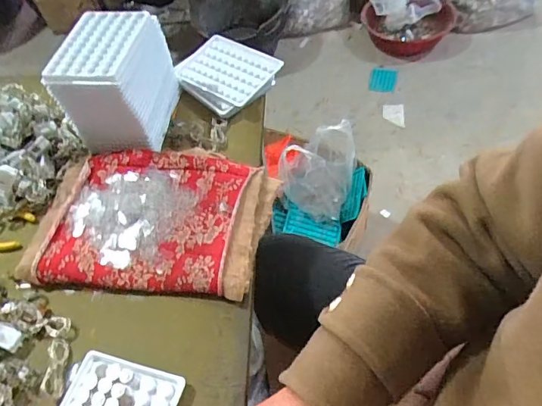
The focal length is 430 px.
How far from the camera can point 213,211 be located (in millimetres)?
458

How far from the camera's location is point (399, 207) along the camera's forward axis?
1.286 meters

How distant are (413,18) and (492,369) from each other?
5.698ft

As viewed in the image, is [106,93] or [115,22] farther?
[115,22]

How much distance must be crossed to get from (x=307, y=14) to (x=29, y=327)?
175.1cm

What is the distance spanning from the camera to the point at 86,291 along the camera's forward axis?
432 mm

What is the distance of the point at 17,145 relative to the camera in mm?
508

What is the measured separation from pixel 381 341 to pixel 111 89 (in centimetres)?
36.0

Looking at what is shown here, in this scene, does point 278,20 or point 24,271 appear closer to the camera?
point 24,271

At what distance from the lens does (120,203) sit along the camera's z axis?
463 mm

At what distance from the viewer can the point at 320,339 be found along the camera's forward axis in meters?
0.297

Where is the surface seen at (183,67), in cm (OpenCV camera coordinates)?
(-12.1, -18.9, 60.3)

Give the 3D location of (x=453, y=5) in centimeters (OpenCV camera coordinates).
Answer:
(72.0, -77.7, 171.0)

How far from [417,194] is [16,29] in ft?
6.295

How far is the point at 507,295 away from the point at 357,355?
0.411 ft

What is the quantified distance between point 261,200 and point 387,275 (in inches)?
7.74

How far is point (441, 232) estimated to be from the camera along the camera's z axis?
0.315 m

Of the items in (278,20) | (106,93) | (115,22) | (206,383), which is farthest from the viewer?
(278,20)

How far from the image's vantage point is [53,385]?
14.73 inches

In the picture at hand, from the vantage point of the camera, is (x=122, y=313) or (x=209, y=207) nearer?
(x=122, y=313)

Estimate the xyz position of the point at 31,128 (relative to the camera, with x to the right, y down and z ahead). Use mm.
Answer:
(-290, -90, 525)

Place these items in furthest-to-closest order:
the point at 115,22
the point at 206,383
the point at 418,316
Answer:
the point at 115,22 > the point at 206,383 > the point at 418,316

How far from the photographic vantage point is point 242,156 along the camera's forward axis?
0.556 meters
